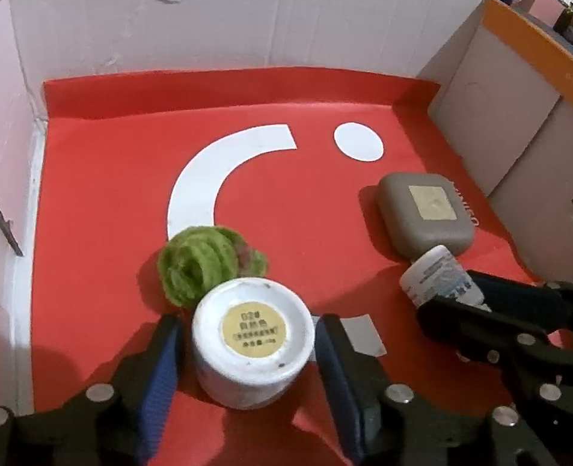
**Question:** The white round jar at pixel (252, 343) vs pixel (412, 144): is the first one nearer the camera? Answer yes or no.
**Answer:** Yes

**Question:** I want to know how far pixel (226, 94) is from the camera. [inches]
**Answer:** 7.8 in

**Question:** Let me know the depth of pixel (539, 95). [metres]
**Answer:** 0.170 m

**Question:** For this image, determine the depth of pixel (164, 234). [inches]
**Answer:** 5.9 in

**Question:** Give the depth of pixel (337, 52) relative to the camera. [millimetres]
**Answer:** 200 mm

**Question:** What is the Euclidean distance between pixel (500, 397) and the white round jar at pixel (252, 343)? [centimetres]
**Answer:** 12.2 cm

